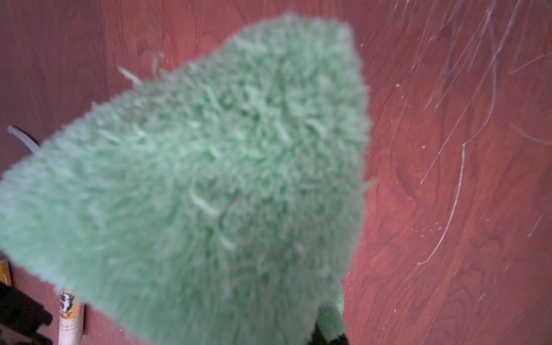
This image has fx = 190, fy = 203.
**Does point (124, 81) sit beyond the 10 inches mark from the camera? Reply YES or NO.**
NO

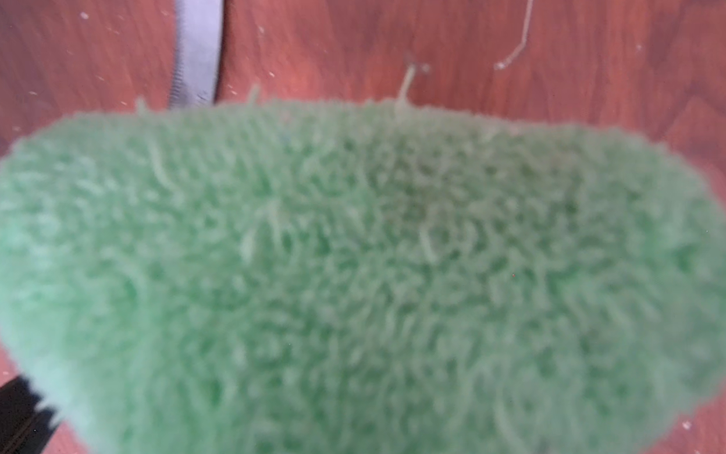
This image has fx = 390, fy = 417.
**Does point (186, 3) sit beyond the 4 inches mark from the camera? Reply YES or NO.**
YES

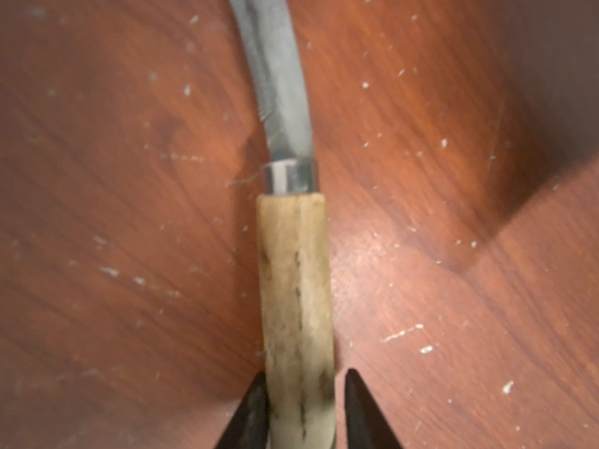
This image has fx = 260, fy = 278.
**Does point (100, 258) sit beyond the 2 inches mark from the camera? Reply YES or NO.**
YES

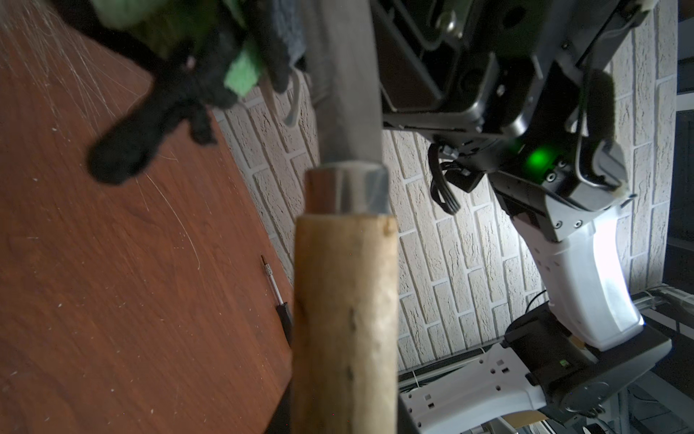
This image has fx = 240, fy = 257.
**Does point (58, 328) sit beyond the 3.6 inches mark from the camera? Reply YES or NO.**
YES

